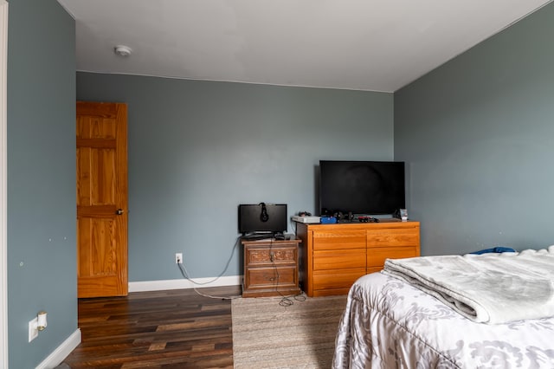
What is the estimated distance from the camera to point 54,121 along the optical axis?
177 centimetres

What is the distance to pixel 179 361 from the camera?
1.75 m

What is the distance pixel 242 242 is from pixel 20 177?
1.84 m

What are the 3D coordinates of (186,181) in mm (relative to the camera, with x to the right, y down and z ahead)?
(-1059, -35, 3141)

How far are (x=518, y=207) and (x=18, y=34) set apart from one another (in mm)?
3463

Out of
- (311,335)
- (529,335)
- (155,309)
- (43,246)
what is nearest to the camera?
(529,335)

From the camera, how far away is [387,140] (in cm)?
365

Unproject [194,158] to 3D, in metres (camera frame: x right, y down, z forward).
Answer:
(-0.97, -0.31, 3.16)

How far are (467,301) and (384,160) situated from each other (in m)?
3.04

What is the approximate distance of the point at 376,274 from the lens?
1275 millimetres

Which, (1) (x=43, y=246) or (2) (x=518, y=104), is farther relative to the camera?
(2) (x=518, y=104)

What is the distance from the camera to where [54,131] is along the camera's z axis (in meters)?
1.76

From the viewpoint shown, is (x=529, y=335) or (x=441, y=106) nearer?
(x=529, y=335)

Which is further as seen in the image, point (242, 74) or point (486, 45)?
point (242, 74)

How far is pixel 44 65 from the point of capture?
168 centimetres

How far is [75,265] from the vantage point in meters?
2.02

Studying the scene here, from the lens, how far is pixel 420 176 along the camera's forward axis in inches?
123

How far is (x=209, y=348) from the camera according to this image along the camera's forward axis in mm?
1895

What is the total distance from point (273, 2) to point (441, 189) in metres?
2.39

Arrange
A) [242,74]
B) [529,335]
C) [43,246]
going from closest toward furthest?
[529,335] < [43,246] < [242,74]

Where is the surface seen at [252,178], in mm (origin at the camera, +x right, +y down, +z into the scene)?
(-302, -80, 3289)

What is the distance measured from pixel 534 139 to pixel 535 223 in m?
0.61

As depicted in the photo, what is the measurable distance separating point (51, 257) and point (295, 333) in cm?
178
